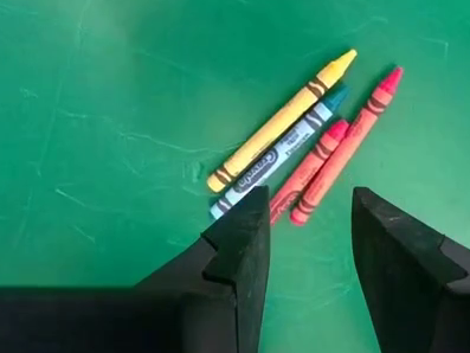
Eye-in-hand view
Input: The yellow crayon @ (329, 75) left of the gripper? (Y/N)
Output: N
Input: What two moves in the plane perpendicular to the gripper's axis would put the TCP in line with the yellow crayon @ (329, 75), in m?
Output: Move 0.012 meters right and 0.023 meters up.
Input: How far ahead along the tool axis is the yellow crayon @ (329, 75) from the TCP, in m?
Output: Something like 0.081 meters.
